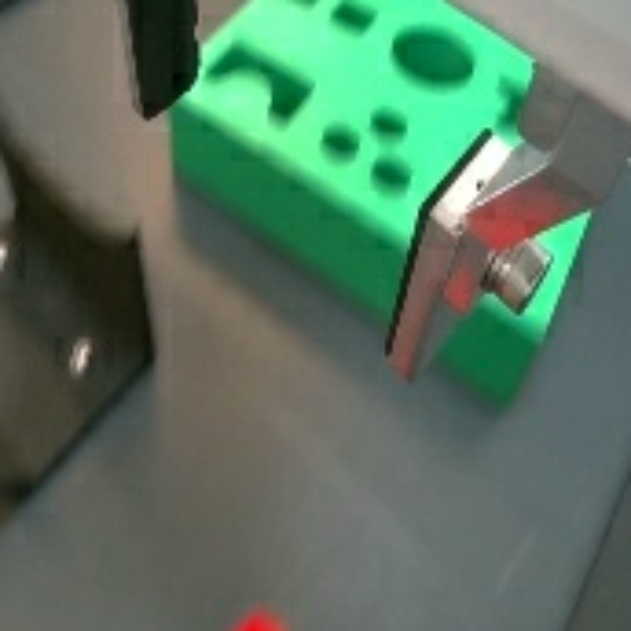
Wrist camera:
Tell me the distance between the camera and the surface at column 218, row 144. (in millimetres) Answer in JSON.
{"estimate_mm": 332}
Tell me the distance between the camera and the surface at column 236, row 592. (in millimetres) Answer in JSON.
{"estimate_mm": 250}
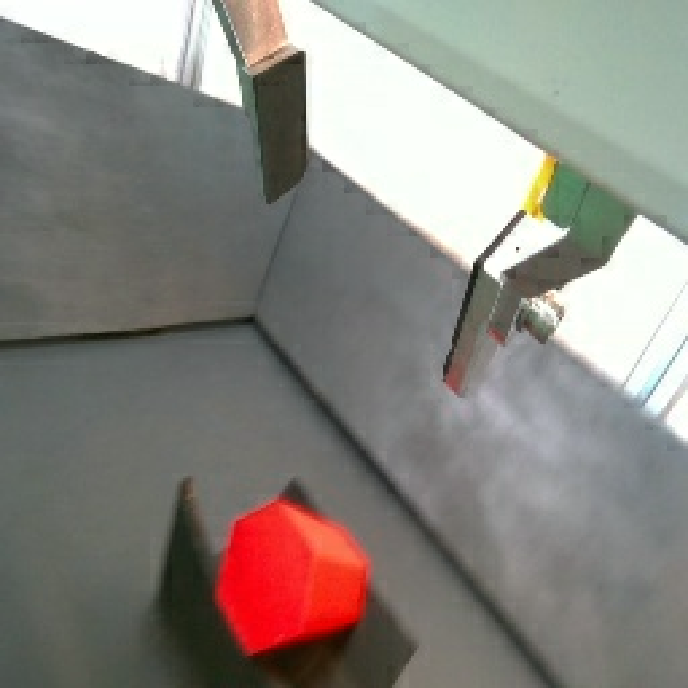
Tell me the distance between the camera and the surface at column 678, row 275. (in millimetres) Answer in JSON.
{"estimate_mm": 447}
Tell me the distance between the camera and the surface at column 377, row 353. (in millimetres) Answer in JSON.
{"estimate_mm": 466}
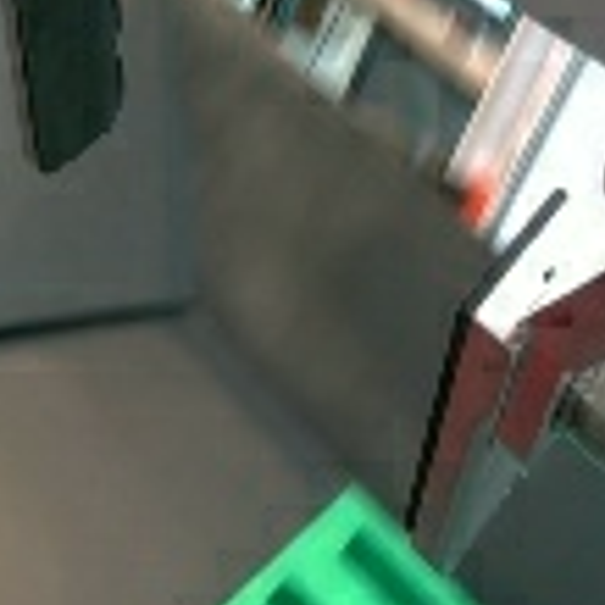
Tell me the distance between the camera and the surface at column 241, row 13. (in millimetres) Answer in JSON.
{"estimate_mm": 647}
Tell me the distance between the camera and the surface at column 47, row 191. (in millimetres) Answer in JSON.
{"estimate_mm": 521}
